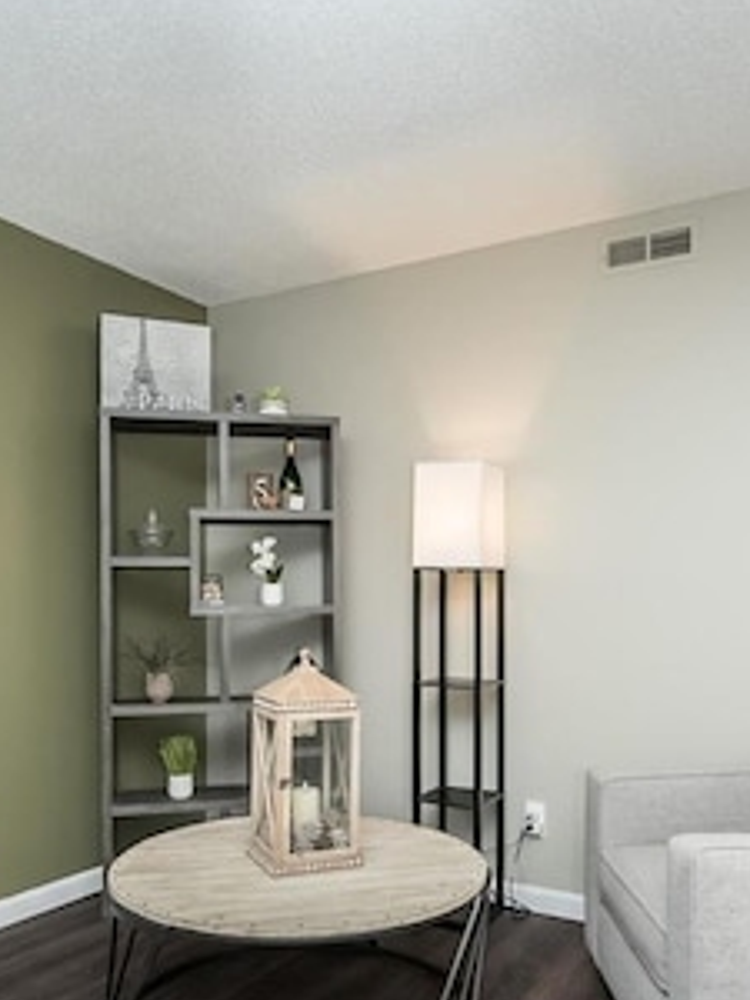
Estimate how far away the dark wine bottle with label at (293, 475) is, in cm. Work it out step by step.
Edges: (287, 438), (294, 511)
Physical size ≈ 27.7 cm
Apparent size = √((294 − 287)² + (511 − 438)²) = 73 px
Focal length ≈ 910 px
Distance from the camera = focal length × physical size ÷ apparent size = 910 × 27.7 ÷ 73 = 345.3 cm
